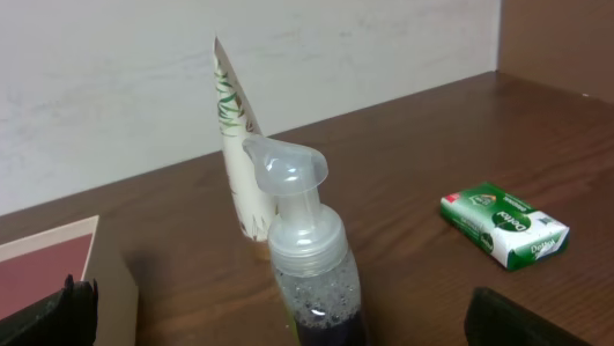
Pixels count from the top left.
### Can you tell how far the spot at pixel (311, 139) is from the camera?
It's about 23.5 inches away.

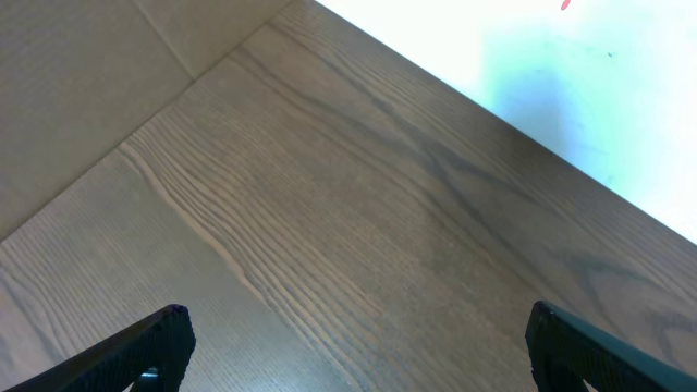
### Can you tell how far the spot at pixel (454, 299) is from the camera?
It's about 14.8 inches away.

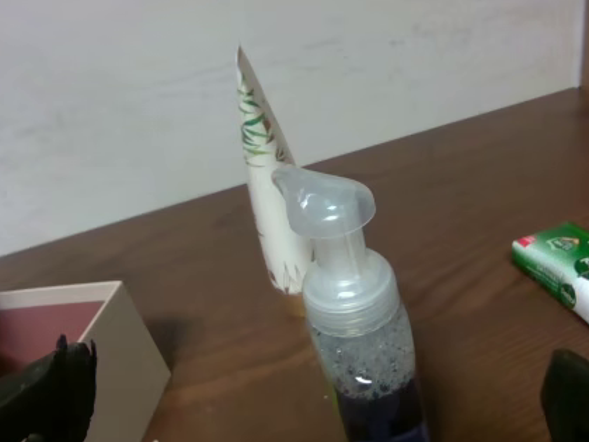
### Can you tell how far the spot at pixel (274, 150) is from the camera?
It's about 12.0 inches away.

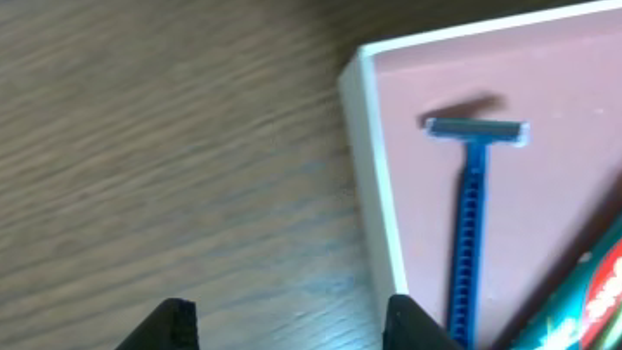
### Can you tell how far the spot at pixel (551, 30) is from the camera?
It's about 8.9 inches away.

